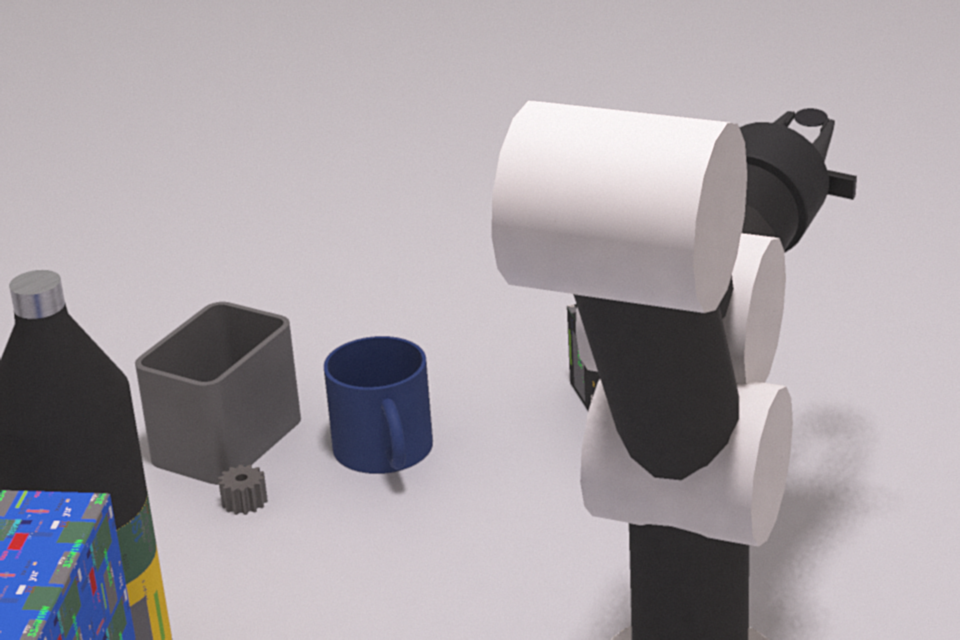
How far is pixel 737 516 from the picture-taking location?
45.66 inches

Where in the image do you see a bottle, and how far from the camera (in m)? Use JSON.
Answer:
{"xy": [77, 432], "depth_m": 1.204}

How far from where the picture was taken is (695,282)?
96.9 centimetres

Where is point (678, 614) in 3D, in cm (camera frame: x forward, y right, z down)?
(122.5, 11.8, 17.5)

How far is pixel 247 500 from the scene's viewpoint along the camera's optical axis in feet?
4.994

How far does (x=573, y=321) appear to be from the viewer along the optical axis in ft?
5.279

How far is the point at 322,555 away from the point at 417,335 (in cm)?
31.2

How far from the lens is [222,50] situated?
231.4 centimetres

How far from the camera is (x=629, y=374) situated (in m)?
1.080

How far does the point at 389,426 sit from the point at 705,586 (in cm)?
36.5

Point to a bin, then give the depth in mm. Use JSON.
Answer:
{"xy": [226, 405], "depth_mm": 1534}

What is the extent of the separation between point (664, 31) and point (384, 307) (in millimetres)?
658

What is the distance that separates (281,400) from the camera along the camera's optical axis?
5.246 feet

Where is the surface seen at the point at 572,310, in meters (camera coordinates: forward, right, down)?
(1.612, 0.072, -0.007)

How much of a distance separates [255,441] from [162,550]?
5.05 inches

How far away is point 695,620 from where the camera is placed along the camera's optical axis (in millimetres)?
1225

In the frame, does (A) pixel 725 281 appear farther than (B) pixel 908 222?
No
